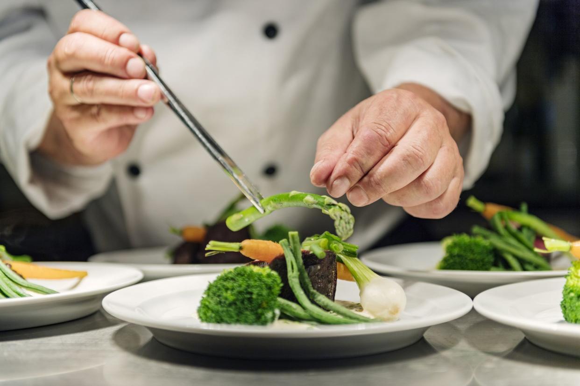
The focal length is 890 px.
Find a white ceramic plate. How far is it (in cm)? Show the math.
Position in the image: (279, 340)
Opposite edges: (102, 306), (468, 311)
Span in pixels = sqrt((468 - 102)**2 + (311 - 306)**2) = 366 px
Real span ~ 24.7 cm
Depth = focal length * real span / span in pixels = 890 * 24.7 / 366 = 60.1 cm
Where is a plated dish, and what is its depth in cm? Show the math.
Position in the image: (288, 295)
Opposite edges: (105, 299), (465, 295)
Span in pixels = sqrt((465 - 105)**2 + (299 - 295)**2) = 360 px
Real span ~ 25.9 cm
Depth = focal length * real span / span in pixels = 890 * 25.9 / 360 = 64.0 cm
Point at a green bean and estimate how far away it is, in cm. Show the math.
Position in the image: (314, 292)
Opposite edges: (288, 234), (359, 321)
Span in pixels = sqrt((359 - 288)**2 + (321 - 234)**2) = 112 px
Real span ~ 8.2 cm
Depth = focal length * real span / span in pixels = 890 * 8.2 / 112 = 65.2 cm
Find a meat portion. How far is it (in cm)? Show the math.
Position in the image: (314, 270)
Opposite edges: (249, 263), (335, 276)
Span in pixels = sqrt((335 - 249)**2 + (276 - 263)**2) = 87 px
Real span ~ 6.6 cm
Depth = focal length * real span / span in pixels = 890 * 6.6 / 87 = 67.5 cm
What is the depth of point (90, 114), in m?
0.906
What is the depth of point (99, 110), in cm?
89.6
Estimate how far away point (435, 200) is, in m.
0.757
